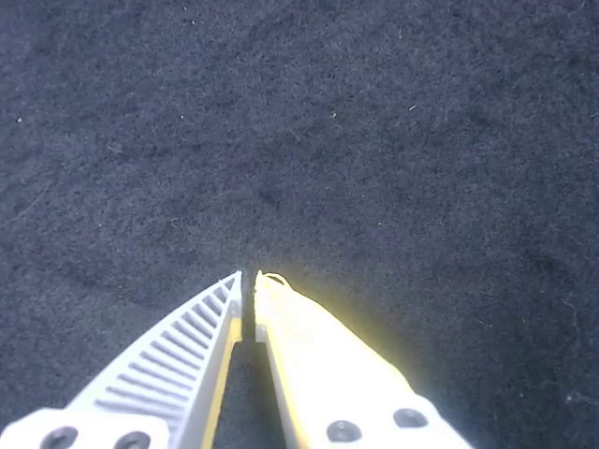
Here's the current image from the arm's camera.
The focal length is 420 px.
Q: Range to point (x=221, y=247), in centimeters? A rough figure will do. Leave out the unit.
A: 13
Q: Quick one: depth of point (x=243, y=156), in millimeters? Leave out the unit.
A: 142
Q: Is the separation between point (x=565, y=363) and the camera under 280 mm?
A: Yep
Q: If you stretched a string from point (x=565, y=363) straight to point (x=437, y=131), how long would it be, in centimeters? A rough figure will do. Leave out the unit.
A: 8
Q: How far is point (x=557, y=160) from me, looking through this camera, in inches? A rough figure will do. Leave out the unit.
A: 5
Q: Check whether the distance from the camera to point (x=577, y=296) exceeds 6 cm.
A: Yep
